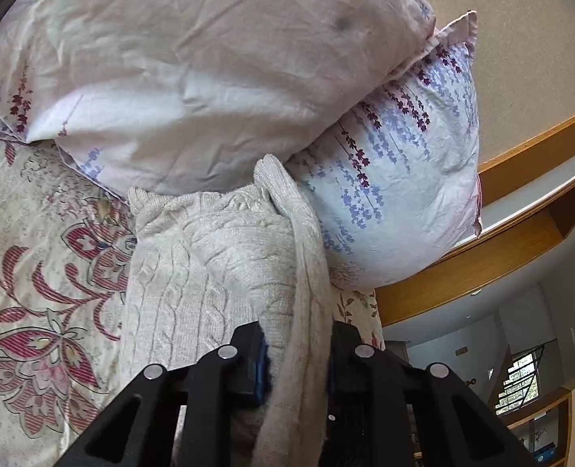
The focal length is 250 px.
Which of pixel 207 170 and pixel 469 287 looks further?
pixel 469 287

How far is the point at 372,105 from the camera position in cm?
22.0

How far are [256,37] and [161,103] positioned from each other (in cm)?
6.5

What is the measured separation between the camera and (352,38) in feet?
0.403

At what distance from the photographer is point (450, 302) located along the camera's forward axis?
4.598 ft

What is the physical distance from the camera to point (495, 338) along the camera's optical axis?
9.970ft

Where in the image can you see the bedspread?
(36,263)

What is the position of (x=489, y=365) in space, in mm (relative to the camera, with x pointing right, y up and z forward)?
(3684, -2393, 2896)

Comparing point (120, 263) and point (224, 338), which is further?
point (120, 263)

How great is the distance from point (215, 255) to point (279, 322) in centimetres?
5.1

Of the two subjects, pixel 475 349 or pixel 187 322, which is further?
pixel 475 349

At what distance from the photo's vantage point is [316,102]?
0.158m

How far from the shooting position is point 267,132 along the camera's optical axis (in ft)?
0.546

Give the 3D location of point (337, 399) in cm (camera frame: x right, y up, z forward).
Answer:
(1.5, -5.1, 6.2)

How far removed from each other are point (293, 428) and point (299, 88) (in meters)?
0.179

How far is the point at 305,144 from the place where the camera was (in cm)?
20.1

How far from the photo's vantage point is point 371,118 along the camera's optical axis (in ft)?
0.735

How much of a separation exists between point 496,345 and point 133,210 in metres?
5.256
